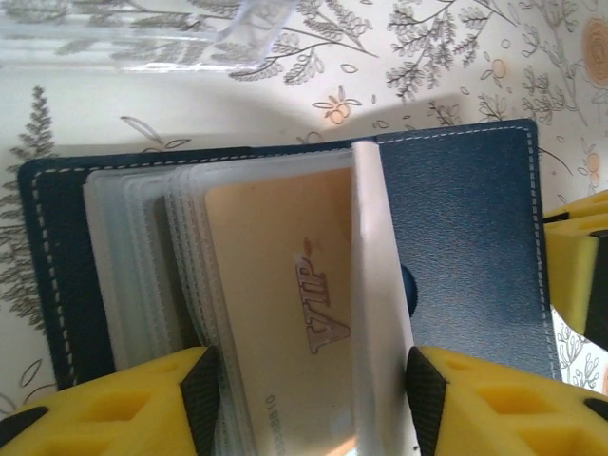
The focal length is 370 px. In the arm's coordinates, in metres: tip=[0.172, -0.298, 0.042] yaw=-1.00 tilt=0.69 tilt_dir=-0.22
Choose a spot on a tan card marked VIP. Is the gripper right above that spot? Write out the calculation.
Tan card marked VIP: at (286, 286)
Spot straight below the gripper: (306, 359)
Error right in the picture ≈ -0.005 m
Error up in the picture ≈ 0.020 m
Picture right, in the arm's axes = (cos(yaw), sin(yaw)) = (cos(-1.00), sin(-1.00)) = (0.540, -0.841)
Picture up, in the arm's axes = (-sin(yaw), cos(yaw)) = (0.841, 0.540)
Move = error right × picture right + error up × picture up = -0.005 × (0.540, -0.841) + 0.020 × (0.841, 0.540) = (0.014, 0.015) m
New position = tip + move = (0.172, -0.298) + (0.014, 0.015) = (0.186, -0.283) m
Length of the move = √(0.014² + 0.015²) = 0.021 m
Lined up (within 0.02 m)? 0.021 ≥ 0.02, so no
